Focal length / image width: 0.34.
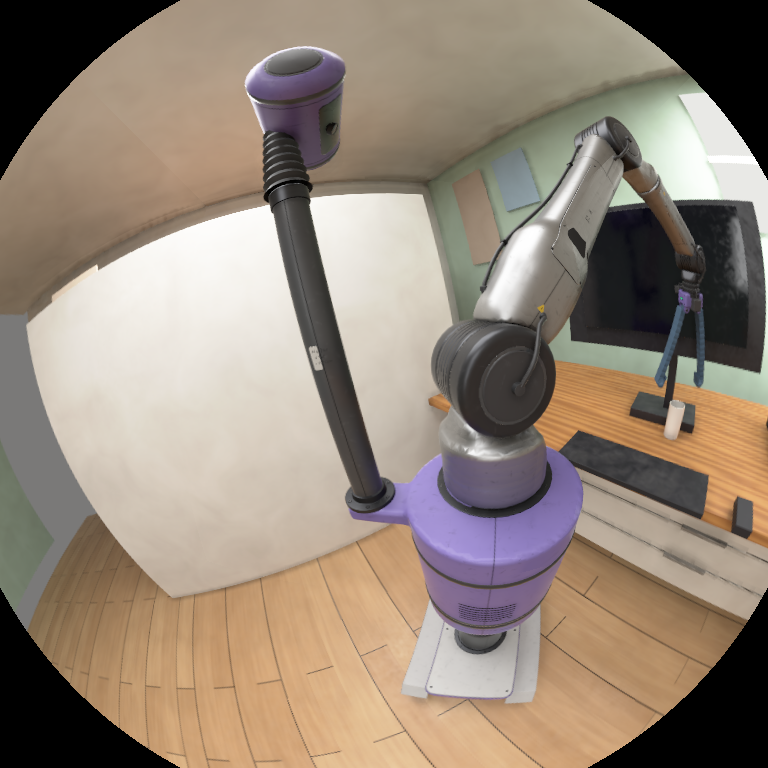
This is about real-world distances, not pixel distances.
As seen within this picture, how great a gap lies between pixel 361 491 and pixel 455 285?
2.731m

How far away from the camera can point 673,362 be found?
1.844 feet

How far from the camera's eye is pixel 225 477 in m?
1.070

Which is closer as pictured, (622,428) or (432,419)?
(622,428)

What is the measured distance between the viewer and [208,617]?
2.857 ft

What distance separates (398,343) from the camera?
53.15 inches

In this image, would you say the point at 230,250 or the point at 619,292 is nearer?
the point at 619,292

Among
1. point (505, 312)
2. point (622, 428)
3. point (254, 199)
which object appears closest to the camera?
point (505, 312)

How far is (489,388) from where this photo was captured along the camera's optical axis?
0.883 ft

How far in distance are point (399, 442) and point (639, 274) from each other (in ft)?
4.637

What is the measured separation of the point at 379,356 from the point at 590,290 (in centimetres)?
102.4

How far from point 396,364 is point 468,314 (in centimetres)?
168.4

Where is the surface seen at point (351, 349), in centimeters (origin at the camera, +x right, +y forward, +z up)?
(-15.6, 124.7, 16.6)

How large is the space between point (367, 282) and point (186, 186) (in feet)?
5.365

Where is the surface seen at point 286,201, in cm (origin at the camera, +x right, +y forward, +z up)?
(-12.6, 26.5, 23.6)

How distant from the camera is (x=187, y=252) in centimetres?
82.0

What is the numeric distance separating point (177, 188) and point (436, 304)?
6.692ft

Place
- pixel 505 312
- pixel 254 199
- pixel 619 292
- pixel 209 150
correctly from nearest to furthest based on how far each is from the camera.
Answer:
pixel 505 312
pixel 619 292
pixel 209 150
pixel 254 199

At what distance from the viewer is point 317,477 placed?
1.286 meters

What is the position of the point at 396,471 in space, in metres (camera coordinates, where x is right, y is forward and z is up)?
(0.074, 1.497, -0.520)

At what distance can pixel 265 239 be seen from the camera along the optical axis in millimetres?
967

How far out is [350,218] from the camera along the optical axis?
111.0 centimetres

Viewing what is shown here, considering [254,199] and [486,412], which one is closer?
[486,412]
